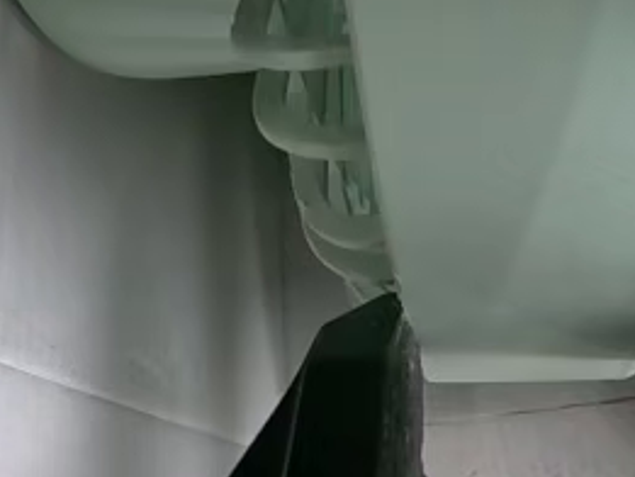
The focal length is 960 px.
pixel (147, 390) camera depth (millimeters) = 149
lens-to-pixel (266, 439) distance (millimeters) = 72
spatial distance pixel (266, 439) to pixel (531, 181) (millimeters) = 28
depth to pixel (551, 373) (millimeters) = 91
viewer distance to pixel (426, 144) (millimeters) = 73
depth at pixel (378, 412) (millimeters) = 70
